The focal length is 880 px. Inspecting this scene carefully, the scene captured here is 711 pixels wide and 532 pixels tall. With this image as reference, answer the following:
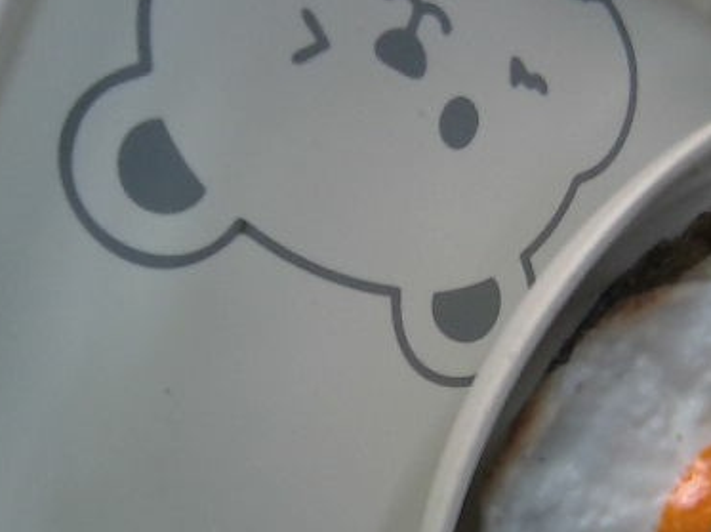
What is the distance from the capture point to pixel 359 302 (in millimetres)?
183

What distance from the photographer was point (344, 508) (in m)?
0.183

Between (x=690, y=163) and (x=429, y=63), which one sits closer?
(x=690, y=163)

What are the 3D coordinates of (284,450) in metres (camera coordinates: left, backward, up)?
(0.014, -0.177, -0.038)

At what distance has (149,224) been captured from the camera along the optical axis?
16.6 centimetres

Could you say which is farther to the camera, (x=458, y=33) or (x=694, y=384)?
(x=458, y=33)

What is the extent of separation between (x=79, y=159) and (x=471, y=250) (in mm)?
84

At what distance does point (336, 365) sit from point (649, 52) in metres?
0.105

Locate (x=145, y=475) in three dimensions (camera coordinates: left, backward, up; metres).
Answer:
(0.040, -0.166, -0.040)

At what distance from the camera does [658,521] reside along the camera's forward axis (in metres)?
0.163

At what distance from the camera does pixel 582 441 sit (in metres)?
0.163

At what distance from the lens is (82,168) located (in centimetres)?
16.1

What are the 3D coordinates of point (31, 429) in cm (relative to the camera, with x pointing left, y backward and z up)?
(5.9, -15.7, -3.0)

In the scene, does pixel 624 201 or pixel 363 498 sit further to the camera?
pixel 363 498

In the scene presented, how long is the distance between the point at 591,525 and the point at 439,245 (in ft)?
0.215

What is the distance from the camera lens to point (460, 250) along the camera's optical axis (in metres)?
0.192

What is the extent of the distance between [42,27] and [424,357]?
9.8 cm

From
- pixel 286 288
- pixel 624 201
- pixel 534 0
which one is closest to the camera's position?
pixel 624 201

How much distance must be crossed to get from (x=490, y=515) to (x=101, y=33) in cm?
11.2

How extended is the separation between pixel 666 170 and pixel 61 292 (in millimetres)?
109

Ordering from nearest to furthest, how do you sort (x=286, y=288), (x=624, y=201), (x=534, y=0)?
(x=624, y=201)
(x=286, y=288)
(x=534, y=0)

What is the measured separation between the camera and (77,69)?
0.526 ft

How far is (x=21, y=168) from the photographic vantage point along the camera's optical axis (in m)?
0.157
